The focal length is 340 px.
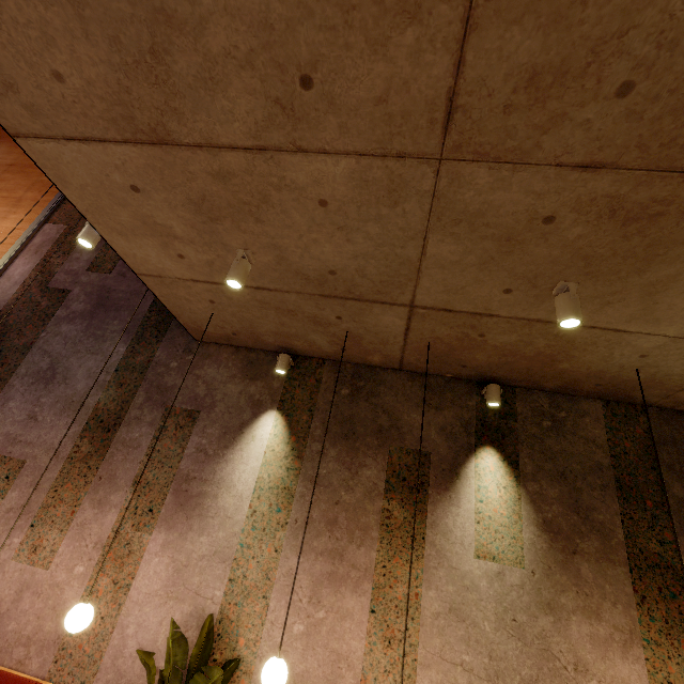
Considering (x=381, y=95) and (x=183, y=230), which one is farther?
(x=183, y=230)

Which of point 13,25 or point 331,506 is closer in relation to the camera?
point 13,25

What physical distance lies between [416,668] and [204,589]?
7.26ft

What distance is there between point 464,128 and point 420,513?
11.9 feet

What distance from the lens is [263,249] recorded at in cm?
299

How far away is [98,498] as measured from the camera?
4.09 metres

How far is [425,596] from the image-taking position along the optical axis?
11.3 feet

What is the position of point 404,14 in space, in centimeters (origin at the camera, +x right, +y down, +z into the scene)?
(27, -141, 148)

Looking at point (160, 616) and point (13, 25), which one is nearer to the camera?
point (13, 25)

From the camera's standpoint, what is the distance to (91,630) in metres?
3.48

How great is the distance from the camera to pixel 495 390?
4.12m

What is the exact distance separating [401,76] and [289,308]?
245cm

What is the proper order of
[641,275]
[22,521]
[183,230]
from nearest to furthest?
[641,275] < [183,230] < [22,521]

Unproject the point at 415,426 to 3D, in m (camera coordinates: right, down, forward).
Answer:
(0.91, 1.06, 4.25)

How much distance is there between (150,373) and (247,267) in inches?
114

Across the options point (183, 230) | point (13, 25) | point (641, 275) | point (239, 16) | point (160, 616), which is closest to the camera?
point (239, 16)

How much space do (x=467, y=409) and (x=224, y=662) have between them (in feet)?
12.0

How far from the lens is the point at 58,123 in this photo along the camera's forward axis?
228cm

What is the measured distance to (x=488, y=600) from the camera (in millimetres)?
3387

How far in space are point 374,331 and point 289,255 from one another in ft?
4.46

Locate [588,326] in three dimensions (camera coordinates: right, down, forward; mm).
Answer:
(2210, -139, 3068)

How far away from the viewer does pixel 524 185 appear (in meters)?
2.04

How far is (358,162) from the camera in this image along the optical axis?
212 centimetres
